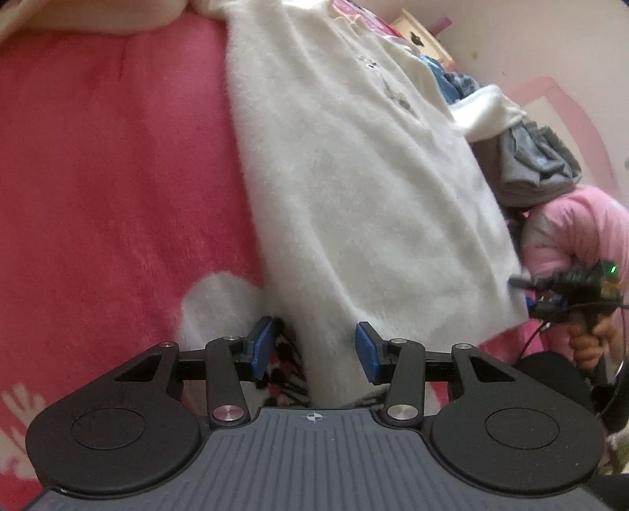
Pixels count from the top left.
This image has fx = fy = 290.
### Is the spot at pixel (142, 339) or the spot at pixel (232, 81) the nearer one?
the spot at pixel (142, 339)

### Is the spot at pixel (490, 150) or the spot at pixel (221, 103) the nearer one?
the spot at pixel (221, 103)

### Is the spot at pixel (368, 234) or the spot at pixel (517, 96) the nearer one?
the spot at pixel (368, 234)

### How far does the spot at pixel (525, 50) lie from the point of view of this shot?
110.4 cm

